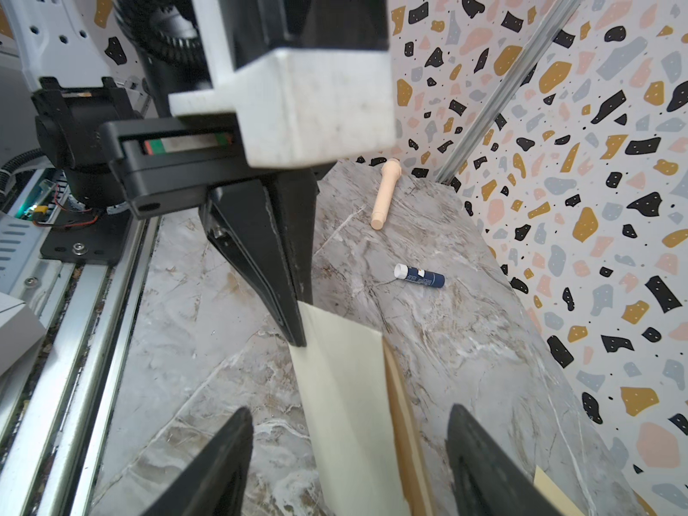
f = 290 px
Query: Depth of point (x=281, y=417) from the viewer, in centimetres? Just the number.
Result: 32.6
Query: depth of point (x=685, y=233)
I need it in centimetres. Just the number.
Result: 43.8
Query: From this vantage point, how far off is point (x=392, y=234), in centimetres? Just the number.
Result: 60.5
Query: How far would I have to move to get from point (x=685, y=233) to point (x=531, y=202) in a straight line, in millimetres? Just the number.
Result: 258
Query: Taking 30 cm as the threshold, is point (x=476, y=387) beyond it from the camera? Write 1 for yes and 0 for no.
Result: 1
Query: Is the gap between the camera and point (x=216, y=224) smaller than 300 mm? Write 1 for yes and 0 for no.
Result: 1
